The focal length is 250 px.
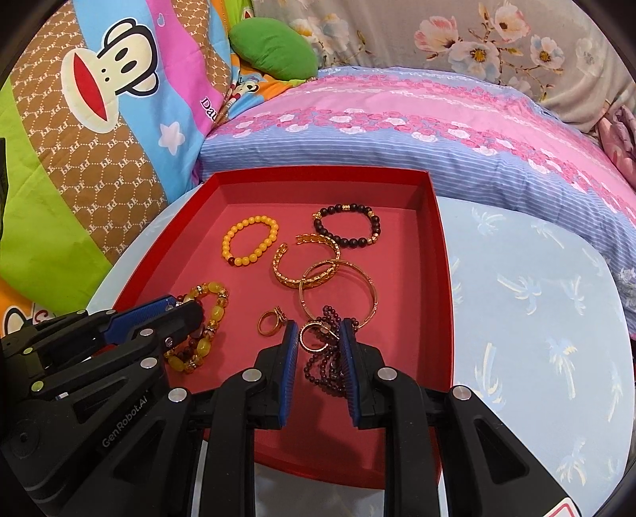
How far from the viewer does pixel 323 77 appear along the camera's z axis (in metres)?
0.680

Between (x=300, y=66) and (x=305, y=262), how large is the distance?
76.2 cm

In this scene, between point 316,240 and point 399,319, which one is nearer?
point 399,319

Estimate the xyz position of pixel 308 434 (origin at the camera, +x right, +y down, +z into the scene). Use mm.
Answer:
(-7, 101, 124)

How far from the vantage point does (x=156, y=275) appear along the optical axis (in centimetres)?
19.4

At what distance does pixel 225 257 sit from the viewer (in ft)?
0.733

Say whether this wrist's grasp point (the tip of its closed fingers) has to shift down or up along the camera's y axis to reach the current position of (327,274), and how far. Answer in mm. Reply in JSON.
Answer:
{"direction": "up", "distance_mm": 31}

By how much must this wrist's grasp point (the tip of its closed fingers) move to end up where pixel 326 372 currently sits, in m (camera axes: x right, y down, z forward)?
(0.003, 0.030, 0.017)

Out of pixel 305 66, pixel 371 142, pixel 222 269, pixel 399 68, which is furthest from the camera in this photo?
pixel 399 68

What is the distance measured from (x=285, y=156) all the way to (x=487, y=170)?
0.927ft

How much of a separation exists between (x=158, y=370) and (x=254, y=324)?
0.114m

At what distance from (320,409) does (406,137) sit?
332 millimetres

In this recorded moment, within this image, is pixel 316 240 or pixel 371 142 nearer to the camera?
pixel 316 240

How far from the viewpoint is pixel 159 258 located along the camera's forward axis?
0.196 m

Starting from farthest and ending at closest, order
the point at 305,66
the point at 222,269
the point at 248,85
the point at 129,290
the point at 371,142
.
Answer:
the point at 305,66 → the point at 248,85 → the point at 371,142 → the point at 222,269 → the point at 129,290

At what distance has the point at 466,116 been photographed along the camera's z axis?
35.8 cm

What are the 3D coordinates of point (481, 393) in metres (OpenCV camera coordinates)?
(0.107, 0.083, 0.121)

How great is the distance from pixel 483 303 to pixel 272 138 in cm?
34.6

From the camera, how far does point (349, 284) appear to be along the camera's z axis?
19.2 cm

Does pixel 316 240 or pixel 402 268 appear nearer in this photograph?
pixel 402 268

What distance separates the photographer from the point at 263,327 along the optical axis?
178 millimetres

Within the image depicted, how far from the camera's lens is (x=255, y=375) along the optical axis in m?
0.076

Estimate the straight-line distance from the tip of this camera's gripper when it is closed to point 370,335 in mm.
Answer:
49

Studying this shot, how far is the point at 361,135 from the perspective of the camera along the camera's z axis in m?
0.298

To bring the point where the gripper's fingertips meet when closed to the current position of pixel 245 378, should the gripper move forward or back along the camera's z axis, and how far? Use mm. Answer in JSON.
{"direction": "back", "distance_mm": 55}

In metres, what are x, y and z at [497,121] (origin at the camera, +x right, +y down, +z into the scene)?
(0.374, -0.307, 0.348)

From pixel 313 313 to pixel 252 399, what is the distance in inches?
4.42
